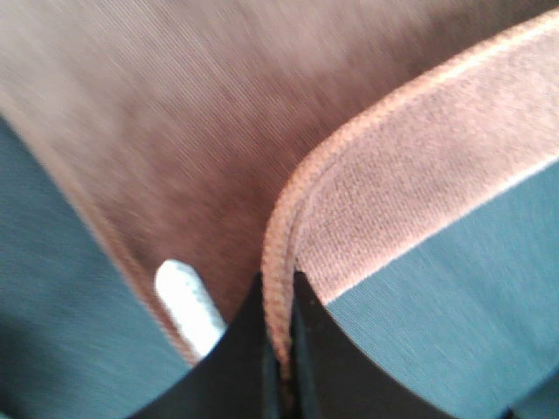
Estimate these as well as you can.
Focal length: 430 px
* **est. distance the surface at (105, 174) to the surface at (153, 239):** 3.6 centimeters
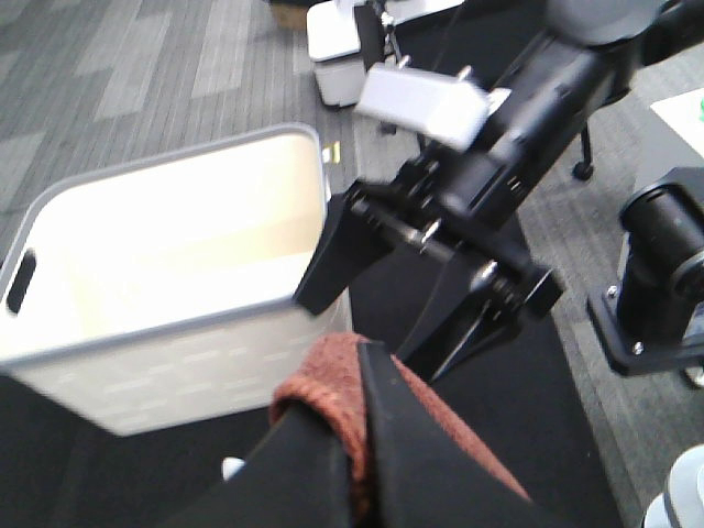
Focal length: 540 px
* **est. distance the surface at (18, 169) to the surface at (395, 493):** 290.2 centimeters
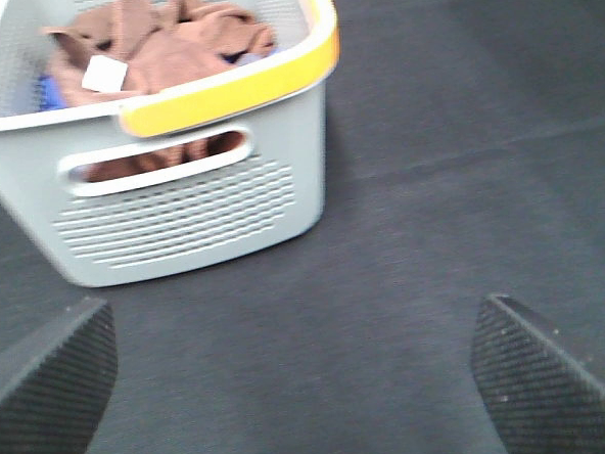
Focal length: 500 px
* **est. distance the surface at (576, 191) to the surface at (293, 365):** 29.8 centimeters
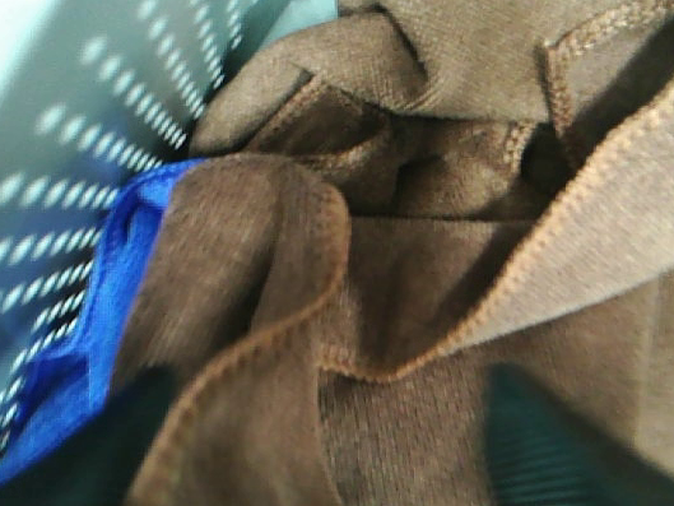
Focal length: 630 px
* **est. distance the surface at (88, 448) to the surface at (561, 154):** 11.8 centimeters
